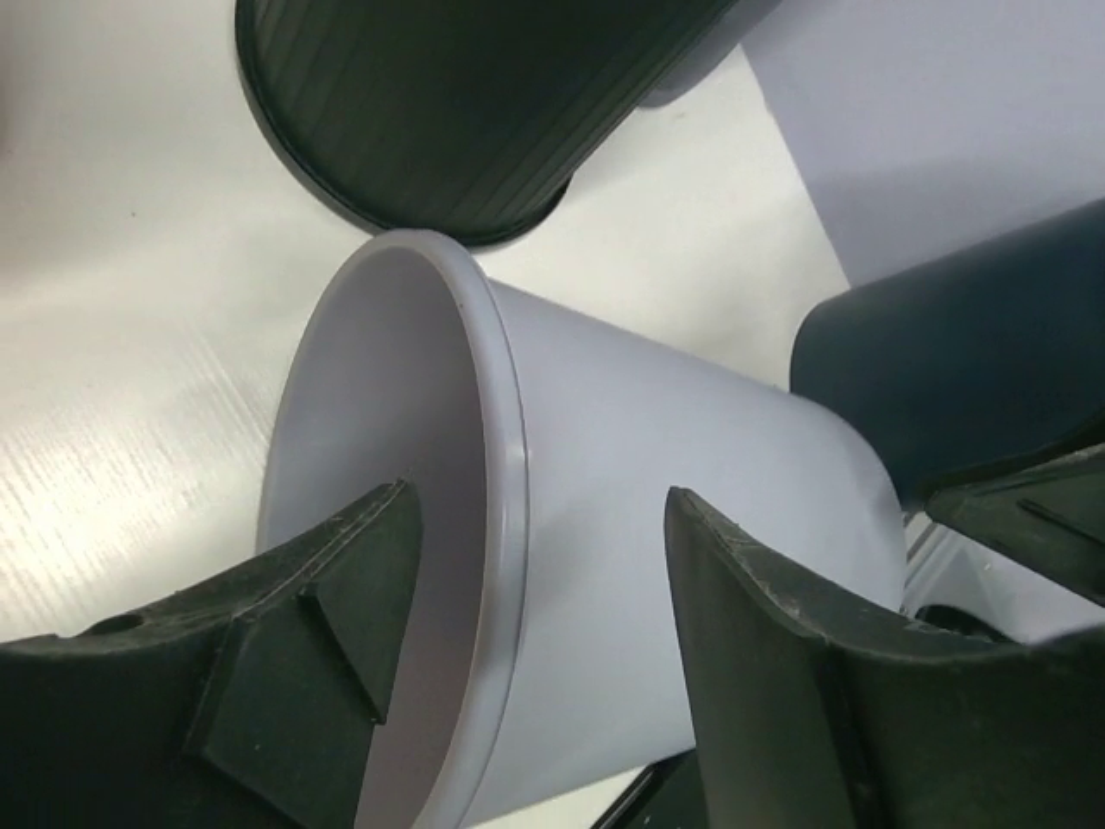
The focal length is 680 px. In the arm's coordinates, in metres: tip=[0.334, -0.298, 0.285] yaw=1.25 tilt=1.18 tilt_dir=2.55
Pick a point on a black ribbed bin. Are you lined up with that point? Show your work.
Black ribbed bin: at (446, 116)
Going straight down, the gripper lands at: (496, 501)
Gap right in the picture ~ 0.031 m (as if seen from straight overhead; perspective puts the point's pixel left of the landing spot)
Gap up in the picture ~ 0.204 m
Picture right, in the arm's axes = (cos(yaw), sin(yaw)) = (cos(1.25), sin(1.25)) = (0.315, 0.949)
Picture up, in the arm's axes = (-sin(yaw), cos(yaw)) = (-0.949, 0.315)
Move = gap right * picture right + gap up * picture up = 0.031 * (0.315, 0.949) + 0.204 * (-0.949, 0.315) = (-0.184, 0.094) m
Target = tip + move = (0.334, -0.298) + (-0.184, 0.094) = (0.150, -0.204) m
Length of the move = sqrt((-0.184)**2 + 0.094**2) = 0.207 m
Lined up (within 0.02 m)? 0.207 >= 0.02, so no
